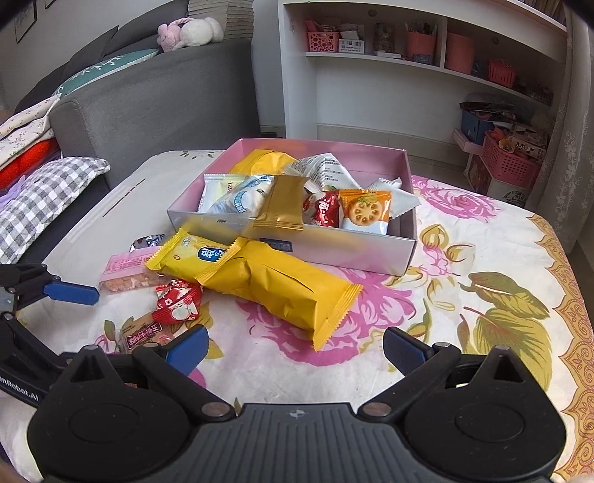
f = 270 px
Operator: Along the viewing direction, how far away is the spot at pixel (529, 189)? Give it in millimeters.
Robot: 661 mm
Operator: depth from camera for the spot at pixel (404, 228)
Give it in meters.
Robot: 0.260 m
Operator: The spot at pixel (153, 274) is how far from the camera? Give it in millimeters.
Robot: 249 mm
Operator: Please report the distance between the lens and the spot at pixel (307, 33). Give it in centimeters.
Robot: 71.8 cm
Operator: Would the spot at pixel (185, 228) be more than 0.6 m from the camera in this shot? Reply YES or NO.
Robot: NO
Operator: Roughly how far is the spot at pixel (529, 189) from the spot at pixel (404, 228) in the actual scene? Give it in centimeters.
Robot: 81.2 cm
